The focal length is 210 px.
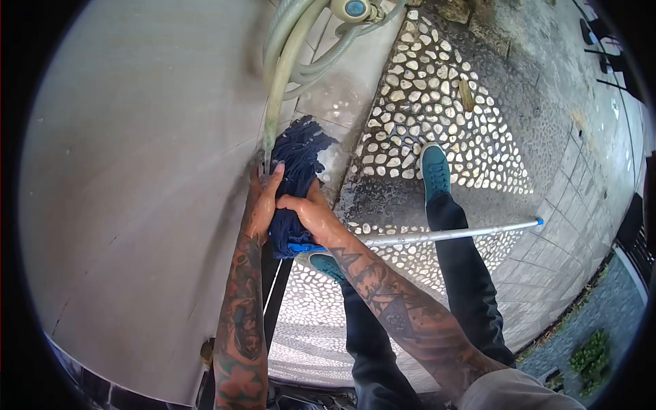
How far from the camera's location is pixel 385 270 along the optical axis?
0.290 metres

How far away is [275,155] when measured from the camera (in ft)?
1.295

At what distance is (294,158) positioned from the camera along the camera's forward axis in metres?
0.408

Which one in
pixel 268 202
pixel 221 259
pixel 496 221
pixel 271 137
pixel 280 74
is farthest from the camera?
pixel 496 221

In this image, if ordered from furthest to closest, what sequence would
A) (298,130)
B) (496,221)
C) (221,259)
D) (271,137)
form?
(496,221) → (298,130) → (221,259) → (271,137)

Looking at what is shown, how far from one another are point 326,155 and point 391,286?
0.538 meters

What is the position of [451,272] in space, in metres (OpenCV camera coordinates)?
(0.312, 0.187, 0.504)

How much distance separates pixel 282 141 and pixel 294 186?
0.382ft

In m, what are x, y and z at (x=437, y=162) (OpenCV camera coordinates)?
(0.314, -0.138, 0.616)

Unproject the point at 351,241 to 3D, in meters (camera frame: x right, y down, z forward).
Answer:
(0.018, 0.057, 0.319)

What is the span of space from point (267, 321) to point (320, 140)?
49.3 centimetres

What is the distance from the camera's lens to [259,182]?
1.267ft

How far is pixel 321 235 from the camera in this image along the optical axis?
33.3 centimetres

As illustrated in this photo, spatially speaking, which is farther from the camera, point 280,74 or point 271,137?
point 271,137

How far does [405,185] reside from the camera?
711 mm

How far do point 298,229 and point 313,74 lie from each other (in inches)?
10.57

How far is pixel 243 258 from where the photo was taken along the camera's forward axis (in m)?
0.294

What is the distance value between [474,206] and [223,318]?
2.914 ft

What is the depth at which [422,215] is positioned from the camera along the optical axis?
0.766m

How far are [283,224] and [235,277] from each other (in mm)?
116

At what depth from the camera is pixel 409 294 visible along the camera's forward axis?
0.260 m

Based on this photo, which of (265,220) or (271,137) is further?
(265,220)
